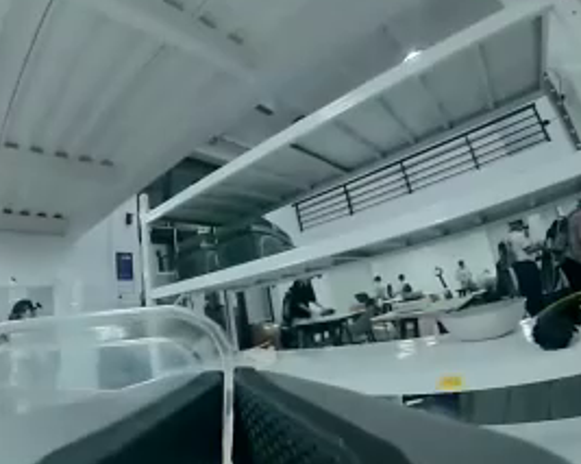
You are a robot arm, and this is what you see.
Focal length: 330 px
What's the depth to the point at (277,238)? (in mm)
It's 1533 millimetres away.

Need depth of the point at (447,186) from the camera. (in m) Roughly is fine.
6.84 metres.

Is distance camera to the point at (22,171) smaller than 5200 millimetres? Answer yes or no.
yes

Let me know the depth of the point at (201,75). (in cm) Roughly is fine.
216 centimetres from the camera.

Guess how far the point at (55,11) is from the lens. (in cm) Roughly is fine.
128 centimetres.

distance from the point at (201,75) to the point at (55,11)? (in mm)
About 1081 millimetres.

